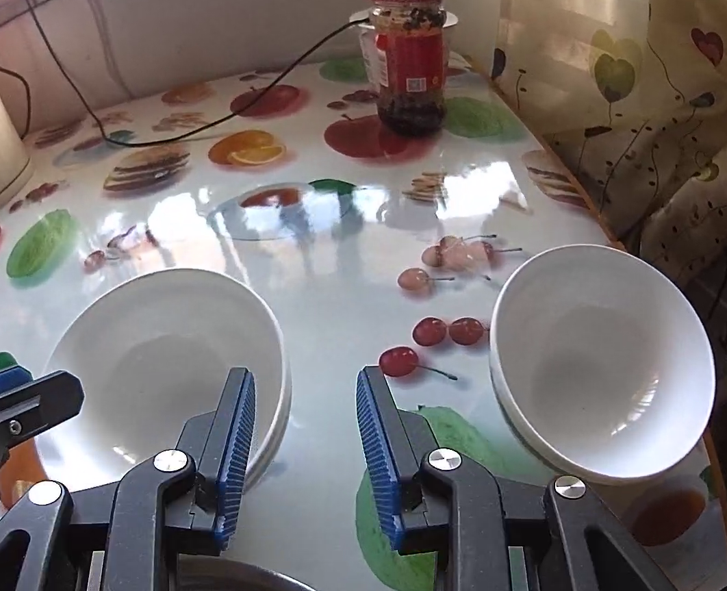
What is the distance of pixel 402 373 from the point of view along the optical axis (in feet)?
0.708

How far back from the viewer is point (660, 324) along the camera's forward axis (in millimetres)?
164

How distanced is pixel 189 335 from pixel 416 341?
0.391 ft

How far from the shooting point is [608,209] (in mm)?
414

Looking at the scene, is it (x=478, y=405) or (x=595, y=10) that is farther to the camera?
(x=595, y=10)

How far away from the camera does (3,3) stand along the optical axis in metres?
0.322

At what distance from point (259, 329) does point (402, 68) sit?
268 mm

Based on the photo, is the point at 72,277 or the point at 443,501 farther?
the point at 72,277

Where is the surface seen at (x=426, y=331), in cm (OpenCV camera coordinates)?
(3.5, 2.0, 23.1)

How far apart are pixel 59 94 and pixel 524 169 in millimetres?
638

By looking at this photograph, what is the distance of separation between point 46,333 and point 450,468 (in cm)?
28.9

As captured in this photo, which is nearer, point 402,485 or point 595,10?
point 402,485

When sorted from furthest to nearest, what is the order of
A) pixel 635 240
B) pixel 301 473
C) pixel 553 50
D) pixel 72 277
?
1. pixel 635 240
2. pixel 553 50
3. pixel 72 277
4. pixel 301 473

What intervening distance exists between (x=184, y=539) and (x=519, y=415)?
113 mm

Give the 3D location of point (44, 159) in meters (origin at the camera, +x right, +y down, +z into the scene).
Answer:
(-0.416, -0.178, 0.414)

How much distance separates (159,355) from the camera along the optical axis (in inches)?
6.48

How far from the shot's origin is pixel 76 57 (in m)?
0.427

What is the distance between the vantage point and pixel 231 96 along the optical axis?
0.455 m

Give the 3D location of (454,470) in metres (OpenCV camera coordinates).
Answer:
(0.019, 0.035, 0.080)

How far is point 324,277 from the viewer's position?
0.260m

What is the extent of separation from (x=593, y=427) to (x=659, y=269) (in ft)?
1.096

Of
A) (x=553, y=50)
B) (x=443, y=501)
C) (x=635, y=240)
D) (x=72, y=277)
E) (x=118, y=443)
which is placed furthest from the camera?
(x=635, y=240)

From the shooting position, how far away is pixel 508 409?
0.142m
